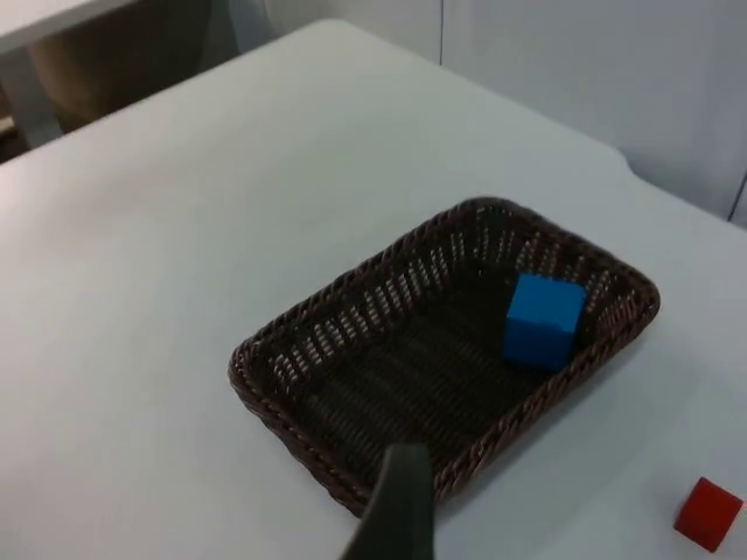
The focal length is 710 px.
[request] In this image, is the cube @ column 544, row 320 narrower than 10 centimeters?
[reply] yes
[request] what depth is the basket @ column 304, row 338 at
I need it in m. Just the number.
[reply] 0.559
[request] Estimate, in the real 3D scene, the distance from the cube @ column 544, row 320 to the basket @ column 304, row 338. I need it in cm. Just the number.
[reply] 18.6
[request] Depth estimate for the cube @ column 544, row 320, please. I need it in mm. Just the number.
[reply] 540
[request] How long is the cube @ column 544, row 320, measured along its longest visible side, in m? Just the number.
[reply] 0.073
